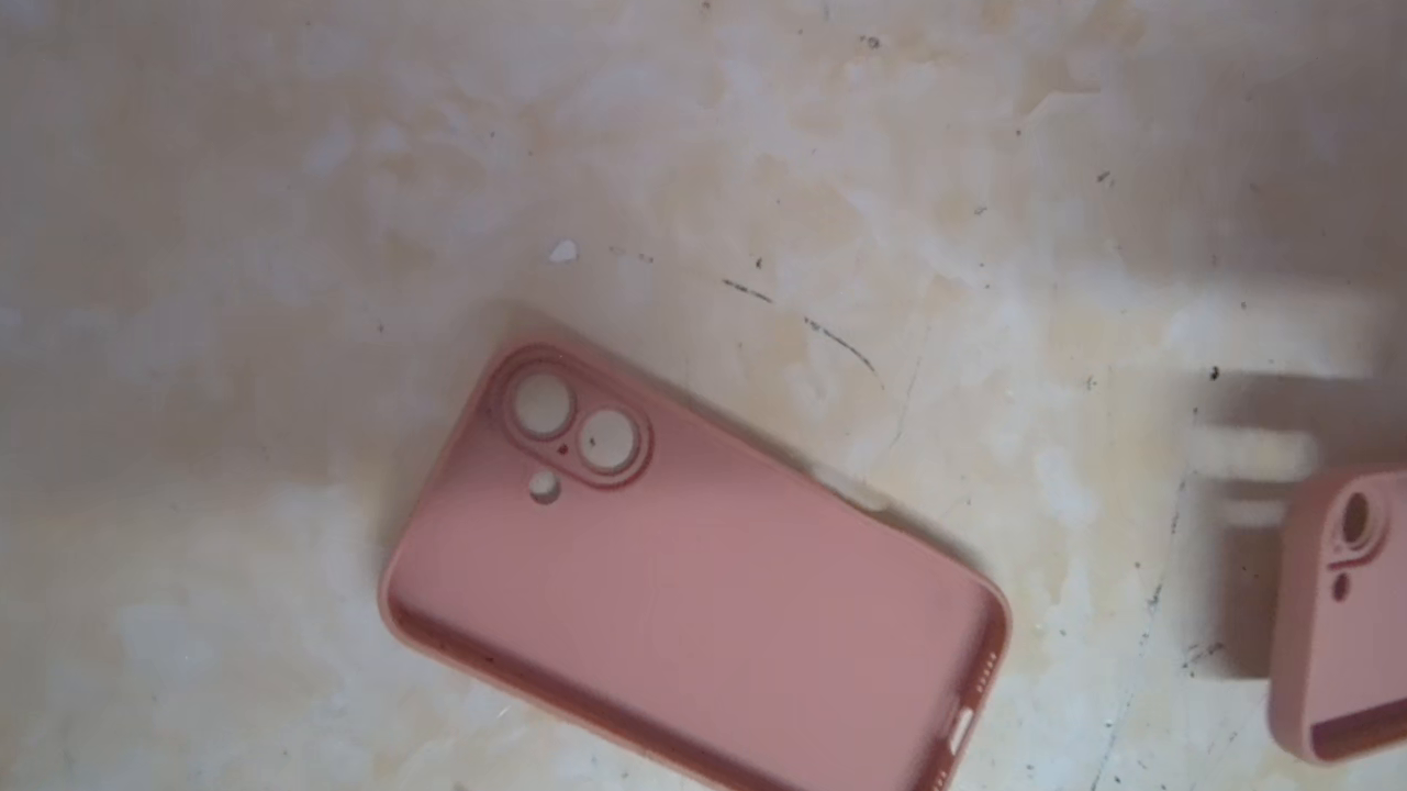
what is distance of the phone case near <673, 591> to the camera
0.189 meters.
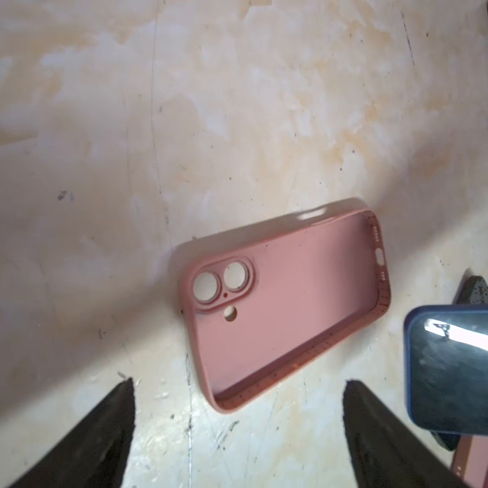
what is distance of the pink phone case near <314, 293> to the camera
0.177 meters.
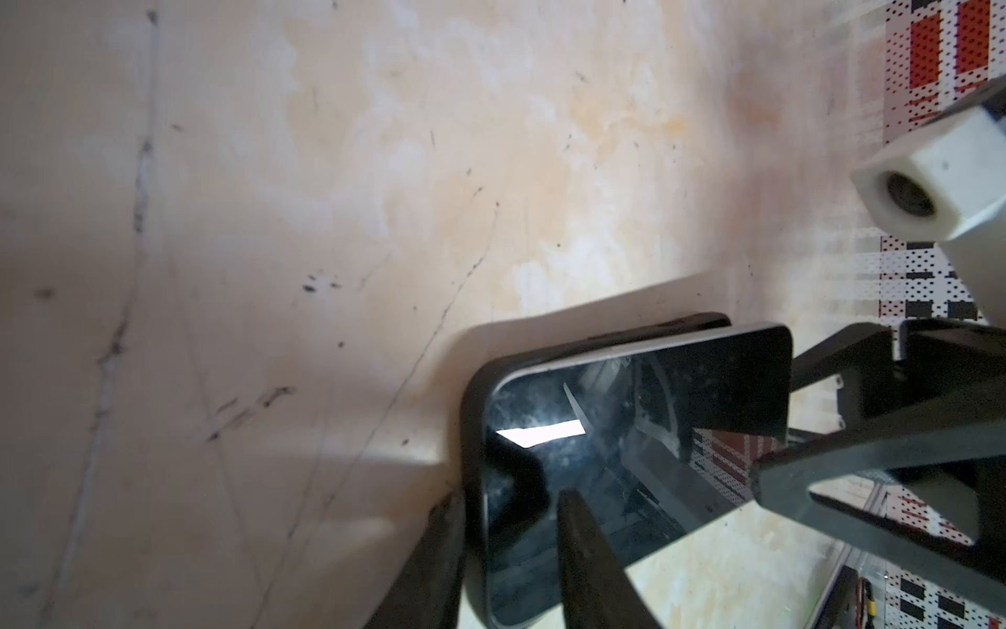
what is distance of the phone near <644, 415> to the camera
0.116 meters.
